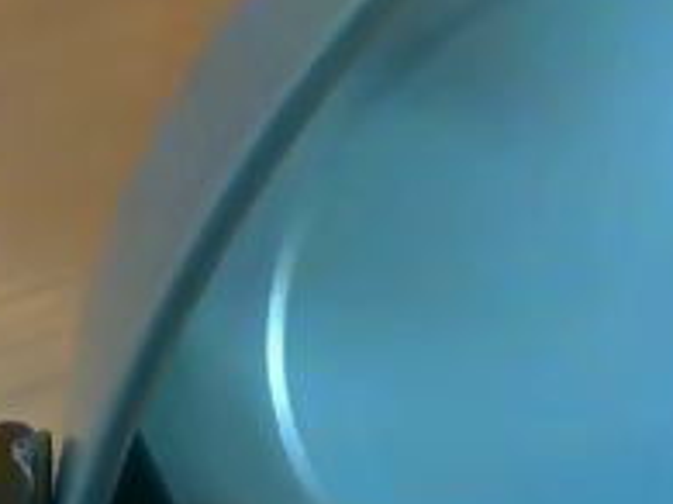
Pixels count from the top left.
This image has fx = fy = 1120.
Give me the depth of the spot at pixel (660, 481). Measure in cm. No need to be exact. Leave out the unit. 16
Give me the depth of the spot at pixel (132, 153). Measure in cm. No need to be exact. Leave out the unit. 29
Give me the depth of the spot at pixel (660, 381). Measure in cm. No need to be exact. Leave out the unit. 15
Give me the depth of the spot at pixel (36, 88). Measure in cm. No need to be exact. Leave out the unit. 28
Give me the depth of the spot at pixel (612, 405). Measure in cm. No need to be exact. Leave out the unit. 15
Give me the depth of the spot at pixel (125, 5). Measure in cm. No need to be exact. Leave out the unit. 29
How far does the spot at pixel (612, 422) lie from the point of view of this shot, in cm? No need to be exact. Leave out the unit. 15
